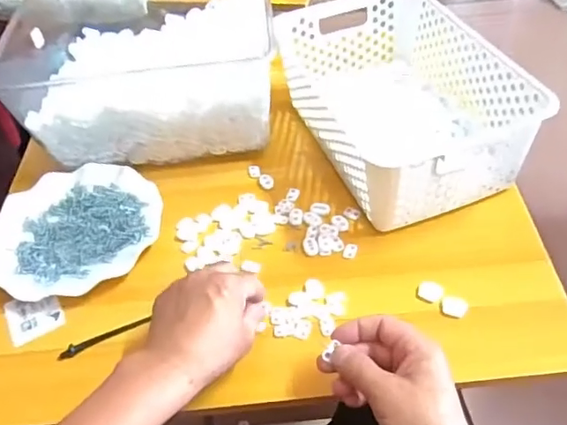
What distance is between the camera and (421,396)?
13.88 inches

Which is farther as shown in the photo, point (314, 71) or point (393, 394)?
point (314, 71)

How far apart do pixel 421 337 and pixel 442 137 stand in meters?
0.31

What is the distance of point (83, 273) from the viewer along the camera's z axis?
0.55 metres

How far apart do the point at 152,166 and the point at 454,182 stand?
36.2 cm

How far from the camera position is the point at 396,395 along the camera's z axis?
35.7 centimetres

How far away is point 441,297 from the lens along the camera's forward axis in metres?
0.49

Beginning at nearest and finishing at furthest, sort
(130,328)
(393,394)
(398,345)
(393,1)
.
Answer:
(393,394), (398,345), (130,328), (393,1)

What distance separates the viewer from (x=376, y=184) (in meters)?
0.51

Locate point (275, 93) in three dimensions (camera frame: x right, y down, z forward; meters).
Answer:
(-0.009, -0.160, 0.742)

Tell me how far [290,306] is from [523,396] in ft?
2.70

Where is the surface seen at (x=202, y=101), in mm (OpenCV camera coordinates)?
(-88, -120, 604)

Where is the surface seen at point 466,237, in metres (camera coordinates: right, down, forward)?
(0.189, 0.026, 0.539)

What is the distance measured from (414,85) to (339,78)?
0.329 feet

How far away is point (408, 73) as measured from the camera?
0.71m

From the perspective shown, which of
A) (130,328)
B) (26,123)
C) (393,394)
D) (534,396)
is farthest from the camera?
(534,396)

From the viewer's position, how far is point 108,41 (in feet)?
2.62

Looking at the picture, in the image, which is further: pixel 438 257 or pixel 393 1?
pixel 393 1

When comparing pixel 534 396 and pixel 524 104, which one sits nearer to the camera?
pixel 524 104

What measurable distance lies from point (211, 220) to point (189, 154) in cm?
10.6

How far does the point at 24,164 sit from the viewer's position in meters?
0.70

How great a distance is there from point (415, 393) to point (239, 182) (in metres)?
0.36

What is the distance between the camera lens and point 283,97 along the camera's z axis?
0.74 m
